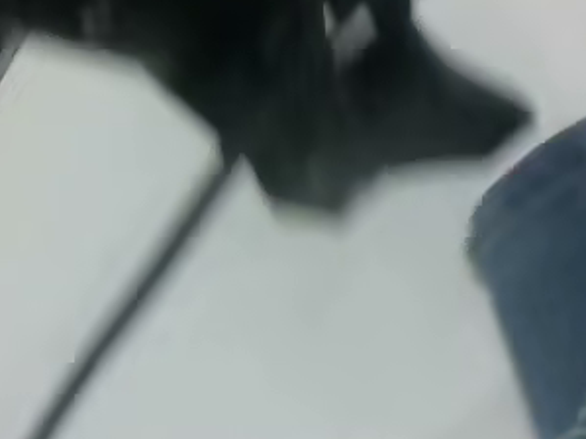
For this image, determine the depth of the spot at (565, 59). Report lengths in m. 0.523 metres
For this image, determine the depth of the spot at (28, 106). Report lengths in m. 0.926 metres
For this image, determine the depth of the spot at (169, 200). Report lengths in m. 0.710 metres
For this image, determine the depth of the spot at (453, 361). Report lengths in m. 0.490 metres
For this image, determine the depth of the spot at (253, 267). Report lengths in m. 0.618 metres
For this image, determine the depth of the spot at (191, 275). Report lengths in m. 0.656 metres
